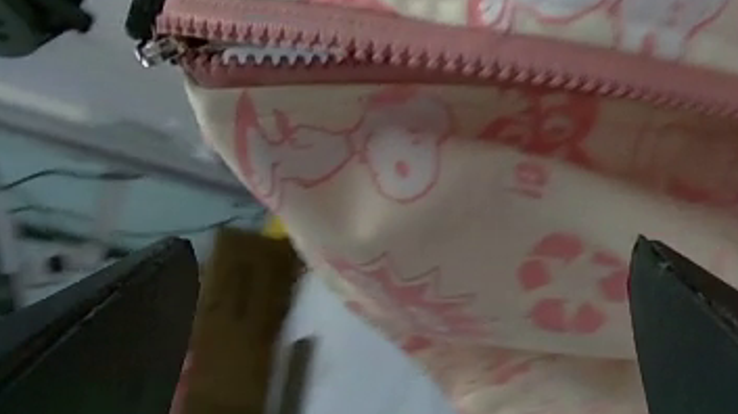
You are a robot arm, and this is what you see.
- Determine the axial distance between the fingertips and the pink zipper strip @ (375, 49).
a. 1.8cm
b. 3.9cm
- b. 3.9cm
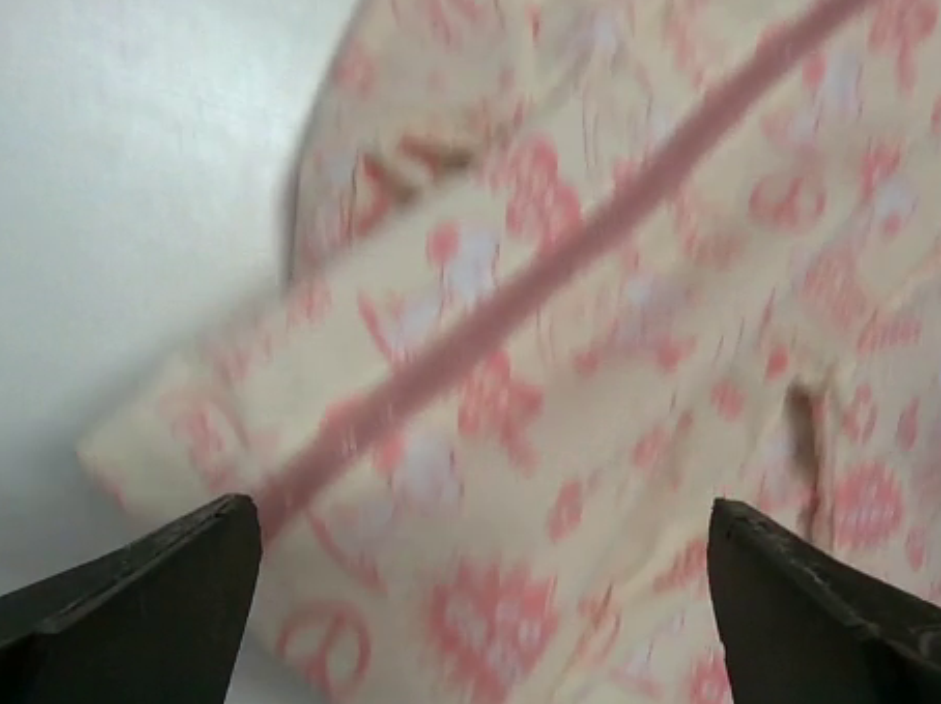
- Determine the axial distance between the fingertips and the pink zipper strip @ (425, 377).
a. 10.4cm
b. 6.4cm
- a. 10.4cm
